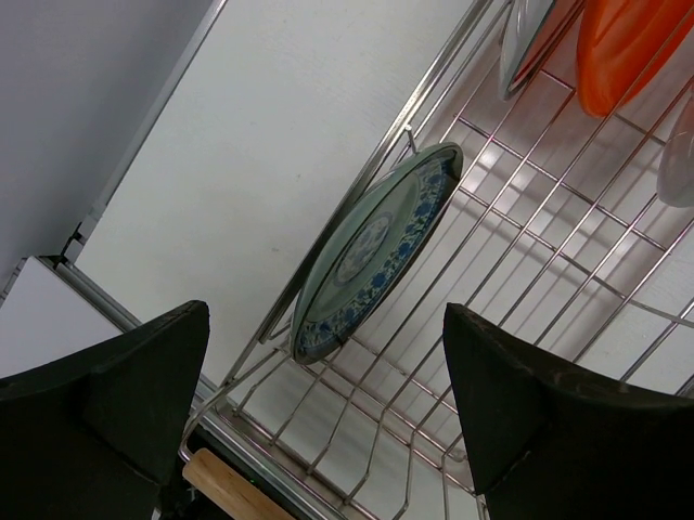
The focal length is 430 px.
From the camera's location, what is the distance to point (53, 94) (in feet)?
1.063

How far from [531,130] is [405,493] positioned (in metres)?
0.306

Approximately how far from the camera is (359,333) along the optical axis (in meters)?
0.342

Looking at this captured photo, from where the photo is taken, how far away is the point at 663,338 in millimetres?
304

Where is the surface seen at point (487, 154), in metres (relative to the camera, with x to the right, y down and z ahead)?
(0.109, -0.081, 0.312)

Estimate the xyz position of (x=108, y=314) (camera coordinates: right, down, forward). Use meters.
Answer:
(-0.215, 0.047, 0.395)

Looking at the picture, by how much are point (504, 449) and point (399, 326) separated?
0.241 meters

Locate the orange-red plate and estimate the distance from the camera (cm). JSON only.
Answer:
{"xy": [624, 50], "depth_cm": 21.5}

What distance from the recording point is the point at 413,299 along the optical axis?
33.1 centimetres

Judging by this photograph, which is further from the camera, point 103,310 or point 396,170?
point 103,310

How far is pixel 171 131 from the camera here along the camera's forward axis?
1.225 feet

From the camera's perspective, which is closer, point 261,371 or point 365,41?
point 365,41

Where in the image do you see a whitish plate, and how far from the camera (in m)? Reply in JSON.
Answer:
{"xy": [524, 37], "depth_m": 0.156}

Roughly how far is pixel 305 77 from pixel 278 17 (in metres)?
0.054

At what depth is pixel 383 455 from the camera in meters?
0.357

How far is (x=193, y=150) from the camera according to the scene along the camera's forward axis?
1.213ft

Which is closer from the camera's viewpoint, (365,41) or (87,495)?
(87,495)

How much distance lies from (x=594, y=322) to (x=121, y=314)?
0.402 m

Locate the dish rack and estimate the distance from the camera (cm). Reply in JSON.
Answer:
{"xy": [542, 217], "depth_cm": 30.9}

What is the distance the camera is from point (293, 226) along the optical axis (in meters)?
0.354

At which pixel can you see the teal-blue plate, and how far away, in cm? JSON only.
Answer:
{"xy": [368, 255], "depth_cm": 26.7}
